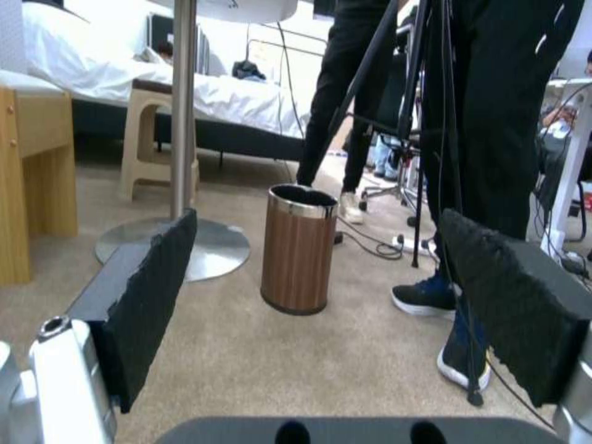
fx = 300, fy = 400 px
pixel x=337, y=274 / the brown wood-grain bin at pixel x=299, y=246 distance: 36.9 cm.
camera depth of the brown wood-grain bin at pixel x=299, y=246: 90.9 cm.
deeper object, pixel x=414, y=351 vs pixel x=200, y=195: Pixel x=200, y=195.
